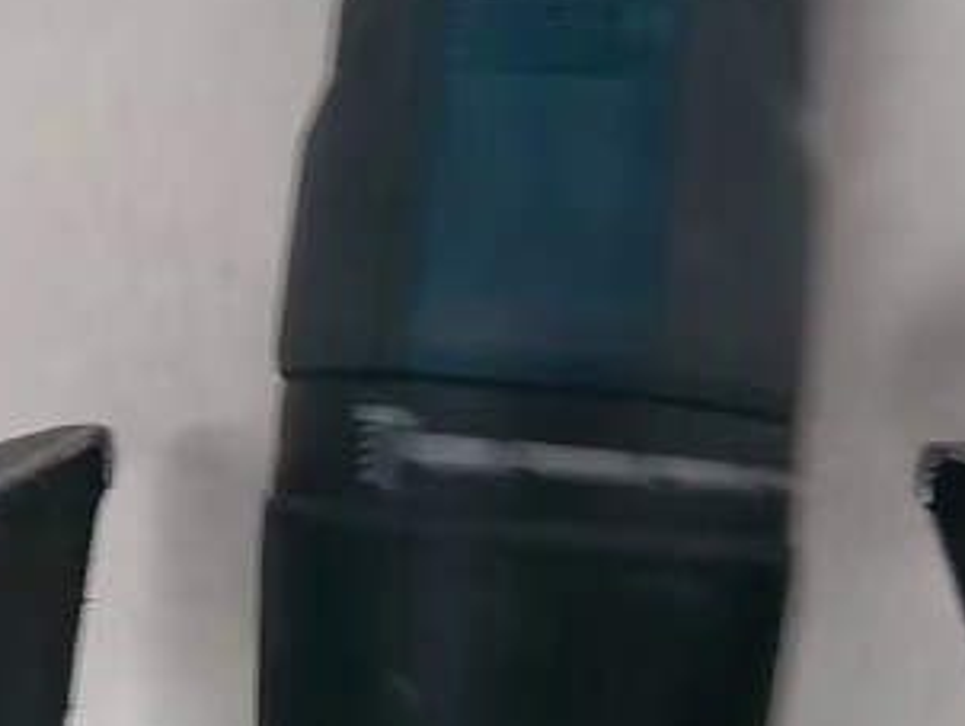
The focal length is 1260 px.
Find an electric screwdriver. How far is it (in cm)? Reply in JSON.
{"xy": [548, 311], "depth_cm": 8.2}
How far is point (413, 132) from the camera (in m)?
0.087
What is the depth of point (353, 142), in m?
0.091
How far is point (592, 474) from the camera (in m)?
0.082
